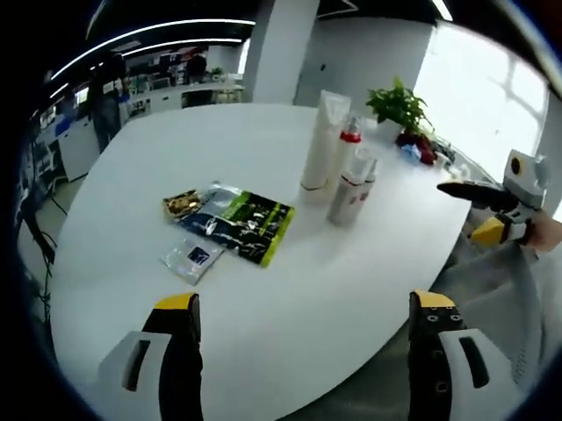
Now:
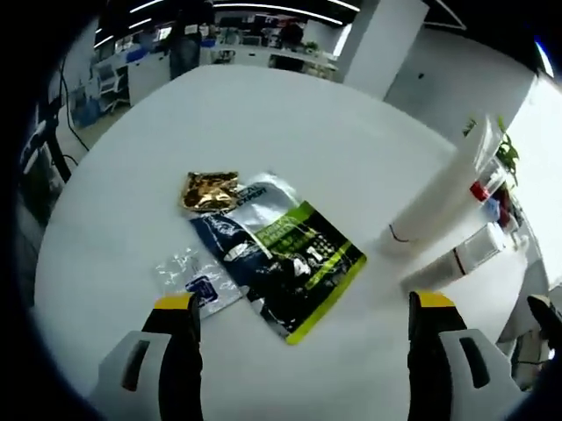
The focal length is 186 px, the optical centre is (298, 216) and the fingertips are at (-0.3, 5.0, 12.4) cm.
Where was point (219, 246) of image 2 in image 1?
[201, 228]
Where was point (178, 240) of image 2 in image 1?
[172, 236]
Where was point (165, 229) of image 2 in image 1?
[161, 234]
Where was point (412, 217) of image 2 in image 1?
[312, 172]
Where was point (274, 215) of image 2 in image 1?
[227, 203]
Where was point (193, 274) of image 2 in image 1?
[190, 249]
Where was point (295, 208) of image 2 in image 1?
[238, 196]
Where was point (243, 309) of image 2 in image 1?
[227, 256]
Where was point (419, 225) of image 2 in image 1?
[319, 176]
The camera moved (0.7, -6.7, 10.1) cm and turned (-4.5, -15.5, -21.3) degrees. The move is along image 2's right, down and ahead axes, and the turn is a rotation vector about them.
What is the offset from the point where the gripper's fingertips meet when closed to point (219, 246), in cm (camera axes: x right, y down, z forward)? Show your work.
In image 1: (201, 228)
Lens distortion: too large to triangulate
Depth by eye ≈ 15.4 cm
Right of the camera ≈ -7.0 cm
Down from the camera ≈ 2.7 cm
Offset = (right, down, depth) − fingertips = (-7.0, 2.7, 15.4) − (-0.3, 5.0, 12.4) = (-6.7, -2.3, 3.0) cm
Would closing now pinch that exact spot? no
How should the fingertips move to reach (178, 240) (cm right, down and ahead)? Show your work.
In image 1: (172, 236)
Lens distortion: too large to triangulate
Depth by eye ≈ 14.7 cm
Right of the camera ≈ -11.3 cm
Down from the camera ≈ 2.3 cm
Offset = (right, down, depth) − fingertips = (-11.3, 2.3, 14.7) − (-0.3, 5.0, 12.4) = (-11.0, -2.7, 2.3) cm
Would closing now pinch that exact spot? no
